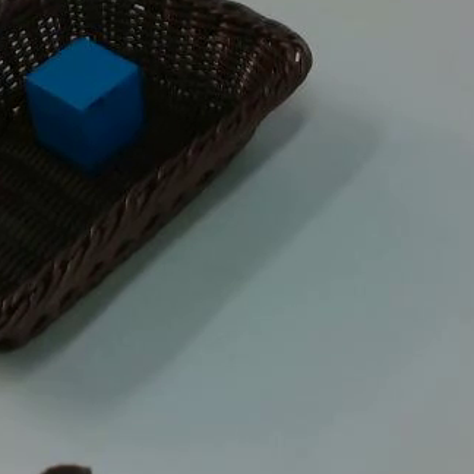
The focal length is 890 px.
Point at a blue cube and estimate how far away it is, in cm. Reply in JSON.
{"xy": [85, 101], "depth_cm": 50.5}
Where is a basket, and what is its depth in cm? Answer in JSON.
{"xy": [147, 195], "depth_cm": 45.9}
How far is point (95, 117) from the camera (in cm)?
51.5
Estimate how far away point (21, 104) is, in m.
0.587
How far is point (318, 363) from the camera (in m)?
0.459
